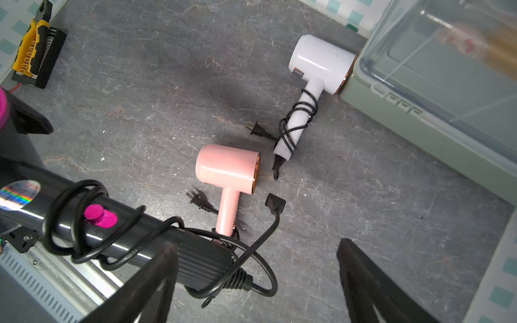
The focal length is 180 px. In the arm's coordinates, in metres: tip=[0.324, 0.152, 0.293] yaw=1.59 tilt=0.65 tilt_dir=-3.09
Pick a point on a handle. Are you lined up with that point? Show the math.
Handle: at (230, 194)
Where the gripper would land if it went straight down: (259, 210)
Gap right in the image ≈ -0.052 m
Gap up in the image ≈ 0.030 m
Image right, in the arm's axes = (cos(yaw), sin(yaw)) = (cos(1.59), sin(1.59)) = (-0.019, 1.000)
Image up, in the arm's axes = (-sin(yaw), cos(yaw)) = (-1.000, -0.019)
Move = gap right * image right + gap up * image up = -0.052 * (-0.019, 1.000) + 0.030 * (-1.000, -0.019) = (-0.029, -0.053) m
Target = tip + move = (0.324, 0.152) + (-0.029, -0.053) = (0.295, 0.099) m
Length of the move = sqrt((-0.029)^2 + (-0.053)^2) = 0.060 m
Lined up (within 0.02 m)? 0.060 >= 0.02, so no
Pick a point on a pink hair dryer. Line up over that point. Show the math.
Pink hair dryer: at (227, 166)
Where the gripper would land if it went straight down: (259, 210)
Gap right in the image ≈ -0.056 m
Gap up in the image ≈ 0.075 m
Image right, in the arm's axes = (cos(yaw), sin(yaw)) = (cos(1.59), sin(1.59)) = (-0.019, 1.000)
Image up, in the arm's axes = (-sin(yaw), cos(yaw)) = (-1.000, -0.019)
Move = gap right * image right + gap up * image up = -0.056 * (-0.019, 1.000) + 0.075 * (-1.000, -0.019) = (-0.074, -0.057) m
Target = tip + move = (0.324, 0.152) + (-0.074, -0.057) = (0.250, 0.095) m
Length of the move = sqrt((-0.074)^2 + (-0.057)^2) = 0.093 m
Lined up already (within 0.02 m)? 0.093 >= 0.02, so no
